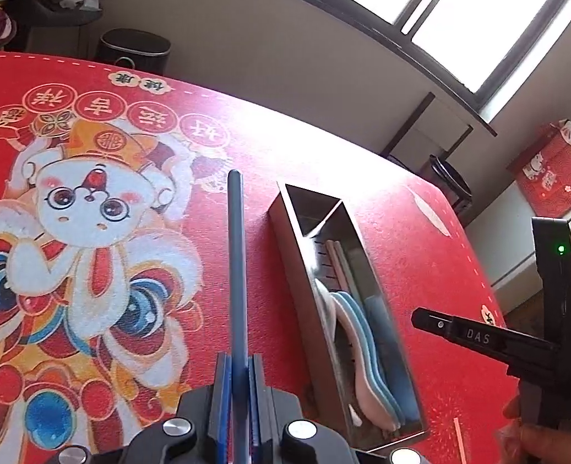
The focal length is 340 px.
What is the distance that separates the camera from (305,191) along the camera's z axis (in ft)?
1.26

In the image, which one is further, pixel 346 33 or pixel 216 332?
pixel 346 33

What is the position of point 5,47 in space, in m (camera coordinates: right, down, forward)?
(-0.711, -0.542, 0.576)

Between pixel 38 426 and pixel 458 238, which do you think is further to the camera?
pixel 458 238

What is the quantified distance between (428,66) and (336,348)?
1564 mm

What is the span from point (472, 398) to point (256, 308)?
333 mm

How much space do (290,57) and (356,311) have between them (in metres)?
1.14

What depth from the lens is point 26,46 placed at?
2.172 feet

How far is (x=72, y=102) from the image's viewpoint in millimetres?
352

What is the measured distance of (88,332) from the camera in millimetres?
202

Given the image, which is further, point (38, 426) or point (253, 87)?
point (253, 87)

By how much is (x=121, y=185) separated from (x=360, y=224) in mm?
318

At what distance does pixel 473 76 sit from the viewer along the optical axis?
1.49 meters

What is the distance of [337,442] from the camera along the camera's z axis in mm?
71

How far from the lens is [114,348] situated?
205 mm

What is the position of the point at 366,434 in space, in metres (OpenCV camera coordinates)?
(0.078, 0.173, 0.254)

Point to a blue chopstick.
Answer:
(236,267)

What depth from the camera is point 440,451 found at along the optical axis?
289mm
